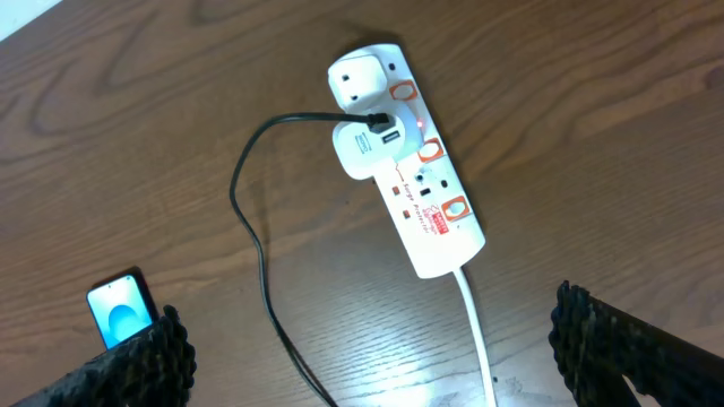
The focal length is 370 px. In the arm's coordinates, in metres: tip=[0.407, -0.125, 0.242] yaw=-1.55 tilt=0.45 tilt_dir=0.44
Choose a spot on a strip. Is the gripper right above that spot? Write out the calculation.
Strip: pixel (436, 215)
Going straight down, the gripper lands at: (410, 237)
Offset right in the image ≈ 0.020 m
Offset up in the image ≈ 0.020 m
Image right, in the arm's axes = (cos(yaw), sin(yaw)) = (cos(-1.55), sin(-1.55)) = (0.021, -1.000)
Image up, in the arm's axes = (-sin(yaw), cos(yaw)) = (1.000, 0.021)
Move = offset right × image right + offset up × image up = 0.020 × (0.021, -1.000) + 0.020 × (1.000, 0.021) = (0.020, -0.020) m
Goal = tip + move = (0.407, -0.125) + (0.020, -0.020) = (0.427, -0.145) m
Length of the move = √(0.020² + (-0.020)²) = 0.028 m
Lined up (within 0.02 m)? 0.028 ≥ 0.02, so no
